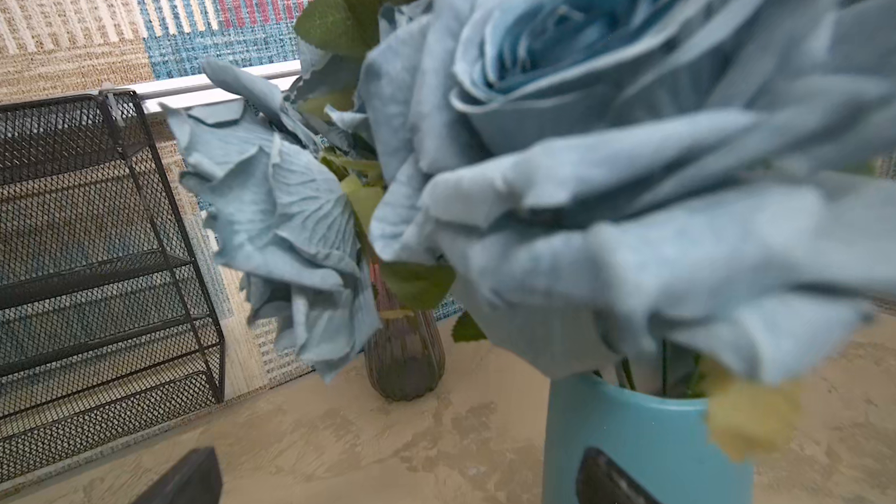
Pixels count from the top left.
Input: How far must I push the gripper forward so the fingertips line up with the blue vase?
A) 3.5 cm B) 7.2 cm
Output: A) 3.5 cm
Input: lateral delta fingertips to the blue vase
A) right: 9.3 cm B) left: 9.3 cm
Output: A) right: 9.3 cm
